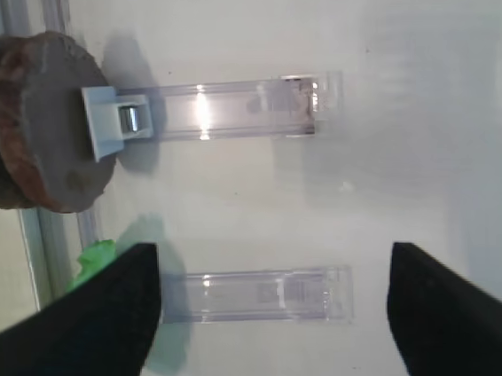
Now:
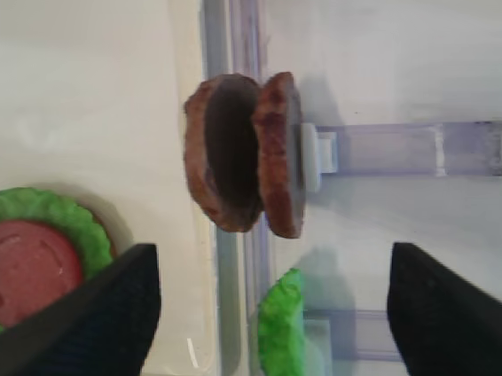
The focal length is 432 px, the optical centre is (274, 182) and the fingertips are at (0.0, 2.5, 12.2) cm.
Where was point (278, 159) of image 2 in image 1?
[11, 131]
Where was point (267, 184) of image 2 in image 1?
[9, 159]
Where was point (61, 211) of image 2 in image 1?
out of view
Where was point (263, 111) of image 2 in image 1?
out of view
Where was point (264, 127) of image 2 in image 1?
out of view
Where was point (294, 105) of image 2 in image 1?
[69, 67]
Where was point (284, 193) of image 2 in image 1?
[31, 168]
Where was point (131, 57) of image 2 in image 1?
out of view
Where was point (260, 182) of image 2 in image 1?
[3, 157]
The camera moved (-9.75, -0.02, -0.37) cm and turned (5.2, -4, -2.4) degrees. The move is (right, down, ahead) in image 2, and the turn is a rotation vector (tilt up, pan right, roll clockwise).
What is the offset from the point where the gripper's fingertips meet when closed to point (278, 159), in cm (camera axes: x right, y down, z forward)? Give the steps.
Same point in image 1: (11, 131)
Lens distortion: small
Without the rotation = (11, 131) rotated by (-5.2, 4, 2.4) degrees = (54, 162)
Shift in x = 54 - 278 = -224 px
Pixels from centre = 54 - 274 = -220 px
Depth = (focal length * move right - pixels from centre * move ahead) / shift = (432 * (-9.75) - (-220) * (-0.37)) / (-224) = (-4212 - 81.4) / (-224) = -4293.4 / (-224) = 19.2 cm
Right of the camera = (x - centre x) * depth / focal length = (278 - 274) * 19.2 / 432 = 0.2 cm
Down from the camera = (y - centre y) * depth / focal length = (159 - 182) * 19.2 / 432 = -1.0 cm
Offset = (right, down, depth) - fingertips = (0.2, -1.0, 19.2) - (0.0, 2.5, 12.2) = (0.2, -3.5, 7.0) cm
Between the fingers? no
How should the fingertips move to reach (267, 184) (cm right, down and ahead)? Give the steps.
Same point in image 1: (9, 159)
Lens distortion: small
Without the rotation = (9, 159) rotated by (-5.2, 4, 2.4) degrees = (50, 188)
Shift in x = 50 - 267 = -217 px
Pixels from centre = 50 - 274 = -224 px
Depth = (focal length * move right - pixels from centre * move ahead) / shift = (432 * (-9.75) - (-224) * (-0.37)) / (-217) = (-4212 - 82.88) / (-217) = -4294.88 / (-217) = 19.8 cm
Right of the camera = (x - centre x) * depth / focal length = (267 - 274) * 19.8 / 432 = -0.3 cm
Down from the camera = (y - centre y) * depth / focal length = (184 - 182) * 19.8 / 432 = 0.1 cm
Offset = (right, down, depth) - fingertips = (-0.3, 0.1, 19.8) - (0.0, 2.5, 12.2) = (-0.3, -2.4, 7.6) cm
Between the fingers? no
